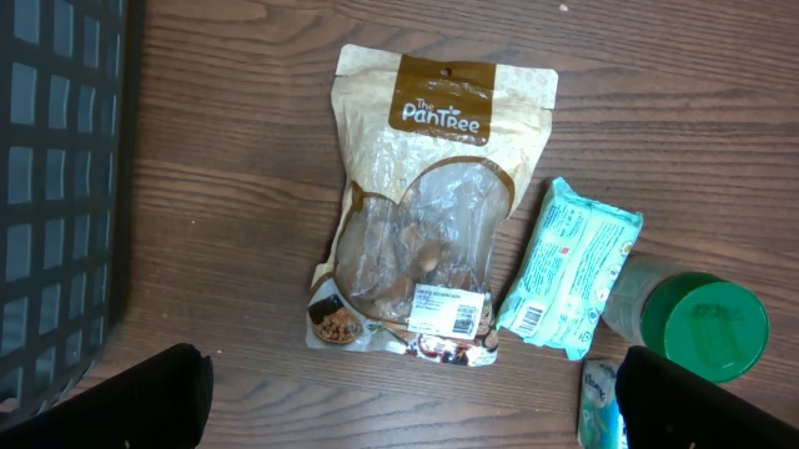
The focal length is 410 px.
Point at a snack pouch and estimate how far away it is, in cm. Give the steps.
Location: (445, 122)
Opposite edges: (410, 353), (447, 62)
Apparent size = sqrt((447 - 410)^2 + (353 - 62)^2) = 293 px
True size ≈ 21.5 cm
Distance = focal length * true size / apparent size = 410 * 21.5 / 293 = 30.1 cm
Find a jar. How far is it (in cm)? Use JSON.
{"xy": [681, 312], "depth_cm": 24.3}
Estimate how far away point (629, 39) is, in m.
0.305
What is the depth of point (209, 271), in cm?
31.4
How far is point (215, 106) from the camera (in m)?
0.300
